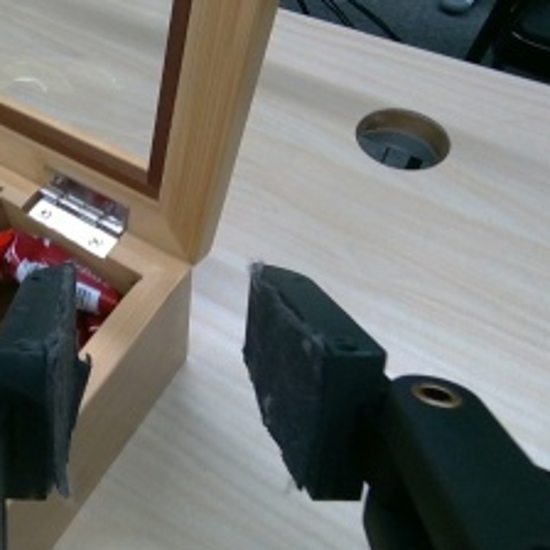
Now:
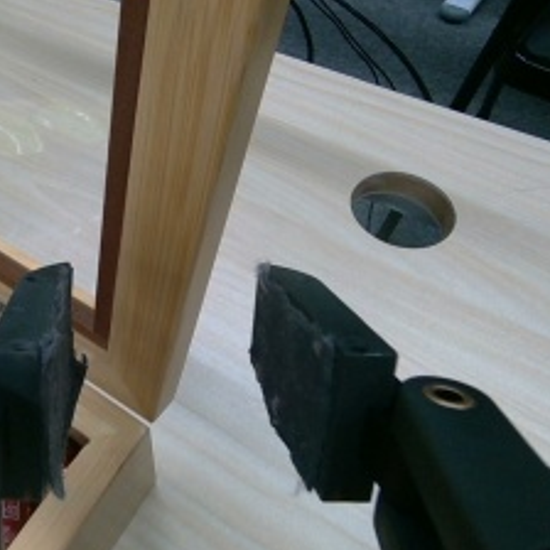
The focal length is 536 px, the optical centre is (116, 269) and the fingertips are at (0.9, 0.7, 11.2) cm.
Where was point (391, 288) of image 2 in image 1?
[392, 203]
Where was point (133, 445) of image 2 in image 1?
[178, 281]
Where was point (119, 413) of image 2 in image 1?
[165, 259]
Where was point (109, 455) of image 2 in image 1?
[158, 286]
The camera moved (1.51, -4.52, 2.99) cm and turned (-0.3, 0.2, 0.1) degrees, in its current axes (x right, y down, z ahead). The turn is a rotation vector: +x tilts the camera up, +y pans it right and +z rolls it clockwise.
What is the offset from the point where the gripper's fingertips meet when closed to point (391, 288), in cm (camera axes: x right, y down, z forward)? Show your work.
Same point in image 1: (392, 203)
Lens distortion: small
Corrected for the turn = (392, 203) rotated by (0.3, -0.2, -0.1) degrees = (390, 200)
Disparity in y = 200 - 288 = -88 px
Pixels from centre = 200 - 269 = -69 px
Depth = (focal length * move down - pixels from centre * move ahead) / disparity = (536 * (-4.52) - (-69) * 2.99) / (-88) = (-2422.72 - (-206.31)) / (-88) = -2216.41 / (-88) = 25.2 cm
Right of the camera = (x - centre x) * depth / focal length = (391 - 116) * 25.2 / 536 = 12.9 cm
Down from the camera = (y - centre y) * depth / focal length = (288 - 269) * 25.2 / 536 = 0.9 cm
From the fingertips = (right, down, depth) - fingertips = (12.9, 0.9, 25.2) - (0.9, 0.7, 11.2) = (12.0, 0.2, 14.0) cm
Between the fingers? no
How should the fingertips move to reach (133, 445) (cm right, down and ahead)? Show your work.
Same point in image 1: (178, 281)
Lens distortion: small
Corrected for the turn = (178, 281) rotated by (0.3, -0.2, -0.1) degrees = (176, 278)
Disparity in y = 278 - 445 = -167 px
Pixels from centre = 278 - 269 = 9 px
Depth = (focal length * move down - pixels from centre * move ahead) / disparity = (536 * (-4.52) - 9 * 2.99) / (-167) = (-2422.72 - 26.91) / (-167) = -2449.63 / (-167) = 14.7 cm
Right of the camera = (x - centre x) * depth / focal length = (133 - 116) * 14.7 / 536 = 0.5 cm
Down from the camera = (y - centre y) * depth / focal length = (445 - 269) * 14.7 / 536 = 4.8 cm
From the fingertips = (right, down, depth) - fingertips = (0.5, 4.8, 14.7) - (0.9, 0.7, 11.2) = (-0.4, 4.1, 3.5) cm
Between the fingers? no
